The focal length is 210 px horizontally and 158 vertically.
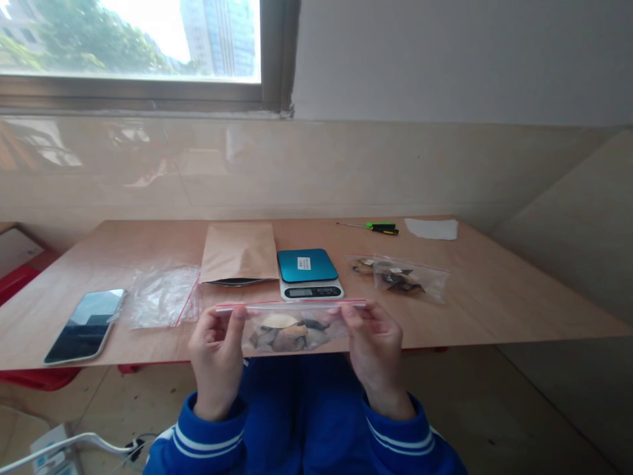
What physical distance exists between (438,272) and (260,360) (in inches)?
18.52

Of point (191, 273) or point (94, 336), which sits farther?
point (191, 273)

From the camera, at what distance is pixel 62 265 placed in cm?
41.1

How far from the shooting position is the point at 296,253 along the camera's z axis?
0.54 m

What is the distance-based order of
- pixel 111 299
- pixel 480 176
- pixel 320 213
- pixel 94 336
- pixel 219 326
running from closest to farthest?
pixel 219 326 < pixel 94 336 < pixel 111 299 < pixel 320 213 < pixel 480 176

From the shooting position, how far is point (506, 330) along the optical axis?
46.8 centimetres

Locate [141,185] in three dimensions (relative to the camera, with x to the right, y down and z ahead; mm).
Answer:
(-551, -221, 578)

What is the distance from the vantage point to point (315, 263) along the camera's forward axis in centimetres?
51.7

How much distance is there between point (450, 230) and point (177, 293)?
836mm

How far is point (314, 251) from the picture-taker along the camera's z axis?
55.6 cm

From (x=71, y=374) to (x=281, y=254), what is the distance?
1.02 meters

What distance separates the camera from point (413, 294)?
49.4 cm

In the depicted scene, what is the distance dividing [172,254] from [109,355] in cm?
29.2

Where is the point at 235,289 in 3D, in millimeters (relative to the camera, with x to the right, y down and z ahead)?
(-179, 154, 439)

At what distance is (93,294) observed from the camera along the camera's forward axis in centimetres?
36.0

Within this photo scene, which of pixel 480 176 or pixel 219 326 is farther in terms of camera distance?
pixel 480 176

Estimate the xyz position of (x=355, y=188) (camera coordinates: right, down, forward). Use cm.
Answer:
(11.4, -19.8, 68.3)

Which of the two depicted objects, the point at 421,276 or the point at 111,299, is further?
the point at 421,276

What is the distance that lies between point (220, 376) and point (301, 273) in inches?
11.93

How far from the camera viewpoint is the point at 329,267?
512 millimetres

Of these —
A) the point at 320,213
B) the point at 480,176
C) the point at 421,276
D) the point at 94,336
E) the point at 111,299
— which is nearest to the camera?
the point at 94,336

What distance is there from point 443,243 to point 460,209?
25.1 centimetres

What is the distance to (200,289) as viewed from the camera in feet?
1.39
